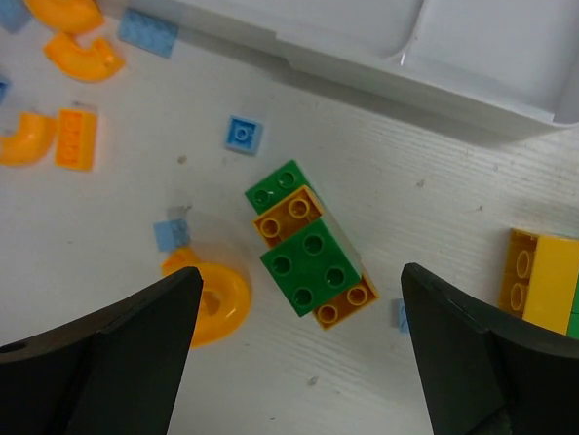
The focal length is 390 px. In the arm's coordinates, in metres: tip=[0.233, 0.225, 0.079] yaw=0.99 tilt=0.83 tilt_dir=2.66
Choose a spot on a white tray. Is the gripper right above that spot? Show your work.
White tray: at (522, 61)
Where the gripper would land: (304, 268)
Offset right in the image ≈ 0.102 m
Offset up in the image ≈ 0.094 m
Image right, in the arm's axes = (cos(yaw), sin(yaw)) = (cos(0.99), sin(0.99)) = (0.549, 0.836)
Image up, in the arm's axes = (-sin(yaw), cos(yaw)) = (-0.836, 0.549)
Move = offset right × image right + offset up × image up = 0.102 × (0.549, 0.836) + 0.094 × (-0.836, 0.549) = (-0.023, 0.137) m
Goal = tip + move = (0.233, 0.225) + (-0.023, 0.137) = (0.210, 0.362) m
Length of the move = √((-0.023)² + 0.137²) = 0.139 m
Lined up (within 0.02 m)? 0.139 ≥ 0.02, so no
